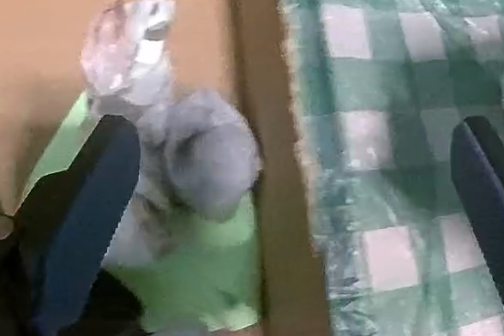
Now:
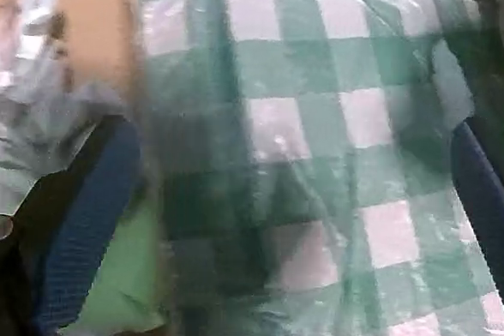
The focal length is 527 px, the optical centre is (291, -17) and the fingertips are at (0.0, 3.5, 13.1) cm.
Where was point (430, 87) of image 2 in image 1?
[499, 108]
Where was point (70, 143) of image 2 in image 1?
[186, 145]
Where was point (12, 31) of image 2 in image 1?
[121, 35]
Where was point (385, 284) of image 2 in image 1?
[458, 286]
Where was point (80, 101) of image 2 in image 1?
[196, 106]
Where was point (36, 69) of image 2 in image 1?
[151, 72]
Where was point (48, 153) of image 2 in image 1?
[162, 155]
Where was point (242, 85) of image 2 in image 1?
[338, 99]
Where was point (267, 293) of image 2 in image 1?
[356, 292]
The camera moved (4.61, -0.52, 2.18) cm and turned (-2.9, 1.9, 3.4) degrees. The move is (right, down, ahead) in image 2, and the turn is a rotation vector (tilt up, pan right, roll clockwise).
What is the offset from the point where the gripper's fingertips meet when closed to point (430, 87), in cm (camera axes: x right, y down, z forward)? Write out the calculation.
Match in image 1: (499, 108)
Lens distortion: too large to triangulate
Depth ≈ 31.6 cm
Right of the camera ≈ 8.7 cm
Down from the camera ≈ 6.5 cm
Offset = (right, down, depth) - fingertips = (8.7, 6.5, 31.6) - (0.0, 3.5, 13.1) = (8.7, 3.0, 18.5) cm
If I closed now, would that point be between the fingertips? no
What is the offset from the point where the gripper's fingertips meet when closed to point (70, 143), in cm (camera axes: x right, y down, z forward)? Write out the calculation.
Match in image 1: (186, 145)
Lens distortion: too large to triangulate
Depth ≈ 21.4 cm
Right of the camera ≈ -9.9 cm
Down from the camera ≈ 7.2 cm
Offset = (right, down, depth) - fingertips = (-9.9, 7.2, 21.4) - (0.0, 3.5, 13.1) = (-9.9, 3.7, 8.3) cm
If I closed now, would that point be between the fingertips? no
